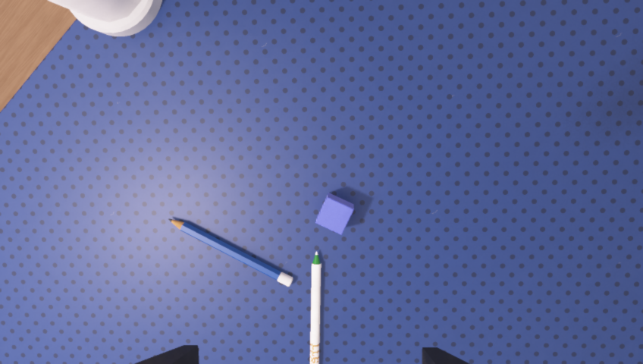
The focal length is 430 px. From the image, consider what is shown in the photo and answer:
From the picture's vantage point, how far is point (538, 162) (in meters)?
0.414

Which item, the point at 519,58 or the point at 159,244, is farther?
the point at 159,244

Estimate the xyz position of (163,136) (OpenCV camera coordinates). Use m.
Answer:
(-0.158, -0.045, 0.431)

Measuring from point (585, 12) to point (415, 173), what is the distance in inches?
8.30

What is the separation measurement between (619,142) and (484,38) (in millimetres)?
162

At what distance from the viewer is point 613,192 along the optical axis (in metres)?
0.414

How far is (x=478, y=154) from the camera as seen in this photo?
41.6 centimetres

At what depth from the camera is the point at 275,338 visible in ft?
1.483

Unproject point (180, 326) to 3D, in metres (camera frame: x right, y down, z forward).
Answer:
(-0.150, 0.153, 0.456)

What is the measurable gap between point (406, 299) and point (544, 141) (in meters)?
0.204

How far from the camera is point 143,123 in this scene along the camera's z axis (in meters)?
0.431

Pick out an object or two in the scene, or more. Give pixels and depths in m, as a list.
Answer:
- pencil [233,252]: 0.433 m
- pen [315,310]: 0.436 m
- block [334,214]: 0.404 m

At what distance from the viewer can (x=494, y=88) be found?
407 mm

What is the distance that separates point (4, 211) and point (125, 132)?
0.520 ft

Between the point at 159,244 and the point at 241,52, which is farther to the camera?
the point at 159,244

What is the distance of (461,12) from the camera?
400 mm

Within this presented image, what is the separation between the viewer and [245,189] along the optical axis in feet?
1.422
